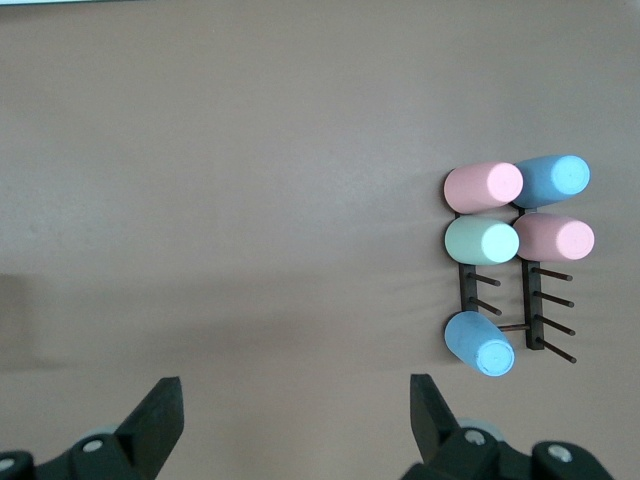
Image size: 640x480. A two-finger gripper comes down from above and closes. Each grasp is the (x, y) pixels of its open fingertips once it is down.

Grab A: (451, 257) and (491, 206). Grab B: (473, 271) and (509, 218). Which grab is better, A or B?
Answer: B

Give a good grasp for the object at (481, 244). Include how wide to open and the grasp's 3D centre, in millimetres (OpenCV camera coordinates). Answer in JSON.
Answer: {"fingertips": [[479, 270], [487, 211]], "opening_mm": 81, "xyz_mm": [221, -1, 530]}

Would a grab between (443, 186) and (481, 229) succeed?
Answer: No

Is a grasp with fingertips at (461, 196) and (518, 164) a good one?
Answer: Yes

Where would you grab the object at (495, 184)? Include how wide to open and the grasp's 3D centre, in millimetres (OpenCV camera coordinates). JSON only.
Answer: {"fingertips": [[481, 215], [499, 156]], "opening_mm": 84, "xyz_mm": [230, -76, 527]}

